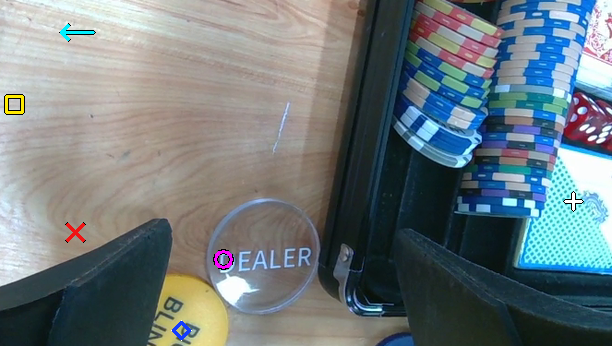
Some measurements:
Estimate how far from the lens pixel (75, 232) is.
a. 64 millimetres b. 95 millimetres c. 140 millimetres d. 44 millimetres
c.
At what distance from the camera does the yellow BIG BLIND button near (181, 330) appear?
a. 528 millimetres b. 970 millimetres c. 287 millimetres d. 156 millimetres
d.
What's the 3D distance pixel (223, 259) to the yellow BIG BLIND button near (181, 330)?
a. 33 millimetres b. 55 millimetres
a.
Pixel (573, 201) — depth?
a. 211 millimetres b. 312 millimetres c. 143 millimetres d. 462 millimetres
a.
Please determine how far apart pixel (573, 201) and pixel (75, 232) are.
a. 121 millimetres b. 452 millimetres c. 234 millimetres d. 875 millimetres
c.
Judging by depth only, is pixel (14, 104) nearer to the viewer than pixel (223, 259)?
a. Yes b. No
a.
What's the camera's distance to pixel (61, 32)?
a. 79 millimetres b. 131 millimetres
b.
